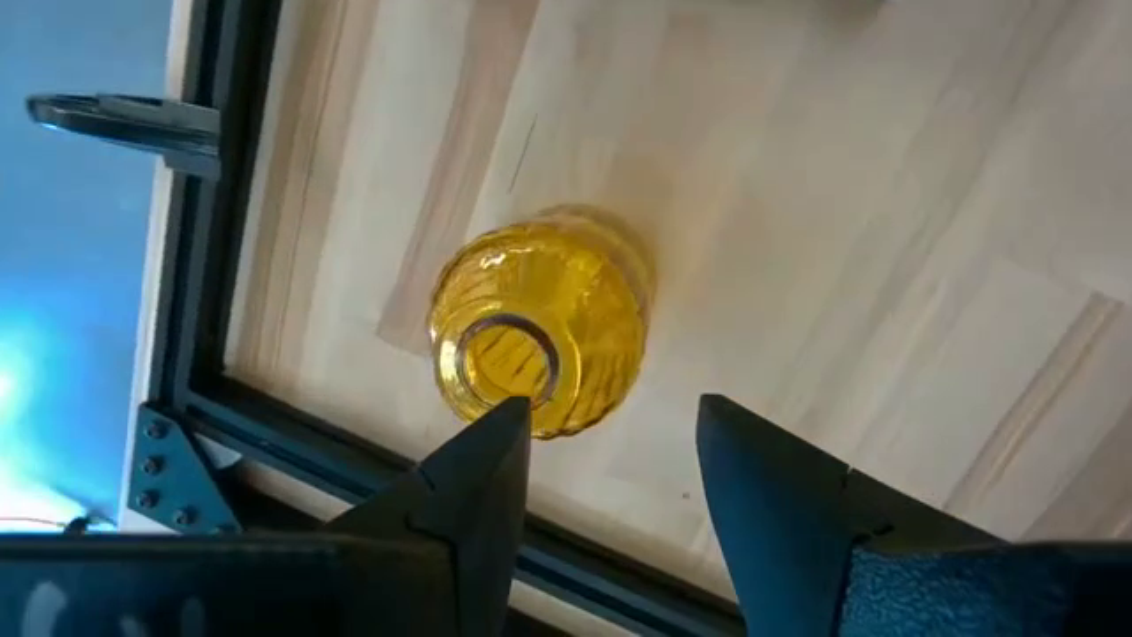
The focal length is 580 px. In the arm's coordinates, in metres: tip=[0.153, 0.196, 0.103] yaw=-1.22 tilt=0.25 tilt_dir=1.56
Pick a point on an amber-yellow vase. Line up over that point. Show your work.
Amber-yellow vase: pixel (538, 345)
Where the gripper would land: (668, 299)
Error right in the picture ≈ -0.025 m
Error up in the picture ≈ 0.006 m (as if seen from straight overhead; perspective puts the point's pixel below the landing spot)
Picture right, in the arm's axes = (cos(yaw), sin(yaw)) = (cos(-1.22), sin(-1.22)) = (0.344, -0.939)
Picture up, in the arm's axes = (-sin(yaw), cos(yaw)) = (0.939, 0.344)
Move = error right · picture right + error up · picture up = -0.025 · (0.344, -0.939) + 0.006 · (0.939, 0.344) = (-0.003, 0.026) m
New position = tip + move = (0.153, 0.196) + (-0.003, 0.026) = (0.150, 0.222) m
Length of the move = √((-0.003)² + 0.026²) = 0.026 m
Already lined up (within 0.02 m)? 0.026 ≥ 0.02, so no
